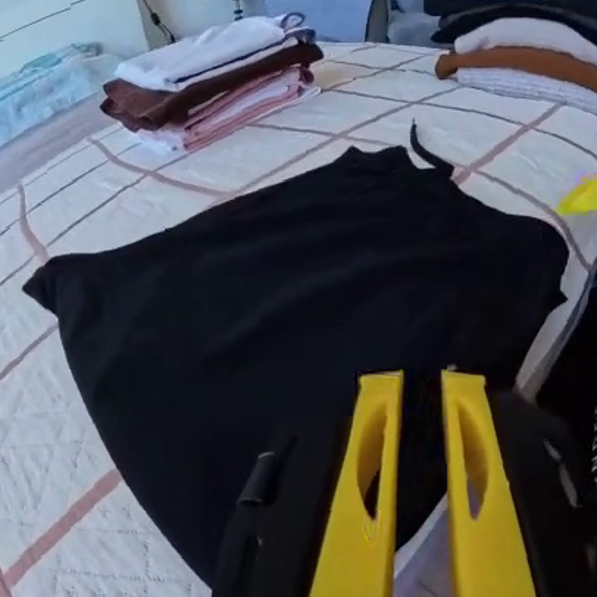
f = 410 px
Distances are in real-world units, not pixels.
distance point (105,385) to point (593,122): 72.7cm
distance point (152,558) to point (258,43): 69.0cm
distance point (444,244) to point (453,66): 59.4cm
